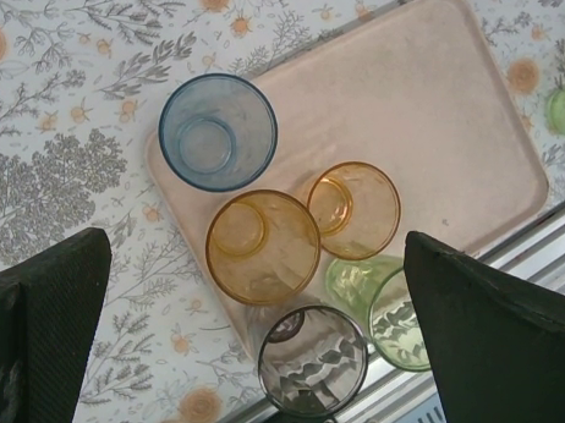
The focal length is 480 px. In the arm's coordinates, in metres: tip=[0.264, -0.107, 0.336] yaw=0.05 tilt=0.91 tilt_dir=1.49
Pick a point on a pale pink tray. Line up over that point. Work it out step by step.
Pale pink tray: pixel (404, 95)
Where the gripper would land: (213, 214)
Error right in the image ~ 0.211 m
Error up in the image ~ 0.118 m
Image right, in the arm's axes = (cos(yaw), sin(yaw)) = (cos(0.05), sin(0.05)) = (0.999, 0.050)
Image up, in the arm's axes = (-sin(yaw), cos(yaw)) = (-0.050, 0.999)
Move = error right * image right + error up * image up = 0.211 * (0.999, 0.050) + 0.118 * (-0.050, 0.999) = (0.205, 0.128) m
Target = tip + move = (0.264, -0.107) + (0.205, 0.128) = (0.469, 0.021) m
Length of the move = sqrt(0.205**2 + 0.128**2) = 0.242 m
Already lined up (within 0.02 m)? 0.242 >= 0.02, so no
